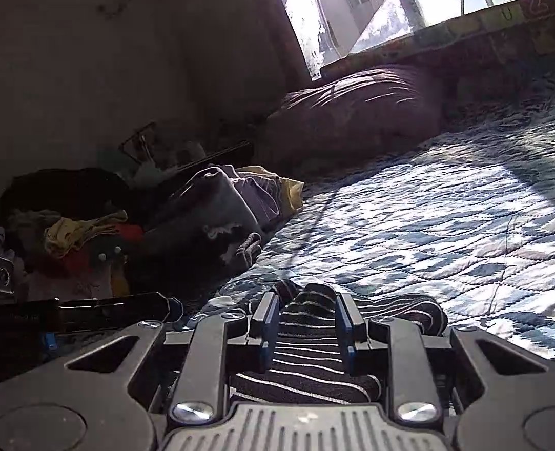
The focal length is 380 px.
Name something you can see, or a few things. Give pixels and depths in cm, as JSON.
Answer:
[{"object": "purple cushion", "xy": [355, 110], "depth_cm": 124.7}]

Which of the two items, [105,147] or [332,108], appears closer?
[332,108]

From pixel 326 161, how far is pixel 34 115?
4.999 feet

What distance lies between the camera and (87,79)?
6.183 ft

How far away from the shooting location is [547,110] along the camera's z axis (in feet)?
3.04

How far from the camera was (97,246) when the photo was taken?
0.61 m

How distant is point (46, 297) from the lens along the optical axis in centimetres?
57.1

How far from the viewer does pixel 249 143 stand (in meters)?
1.83

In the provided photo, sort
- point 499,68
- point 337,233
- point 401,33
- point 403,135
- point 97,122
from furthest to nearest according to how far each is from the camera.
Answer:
1. point 97,122
2. point 401,33
3. point 499,68
4. point 403,135
5. point 337,233

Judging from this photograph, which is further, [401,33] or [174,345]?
[401,33]

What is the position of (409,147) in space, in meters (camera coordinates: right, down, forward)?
(0.429, -0.253, 1.179)

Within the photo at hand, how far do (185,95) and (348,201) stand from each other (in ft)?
6.19

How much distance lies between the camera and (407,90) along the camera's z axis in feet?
4.11

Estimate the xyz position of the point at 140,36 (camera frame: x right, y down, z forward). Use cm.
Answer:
(-91.2, -121.2, 215.9)

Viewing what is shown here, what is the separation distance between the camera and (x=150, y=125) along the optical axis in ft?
6.59

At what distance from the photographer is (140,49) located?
2148mm

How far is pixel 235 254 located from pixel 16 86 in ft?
5.89

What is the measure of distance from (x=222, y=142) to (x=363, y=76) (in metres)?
0.94
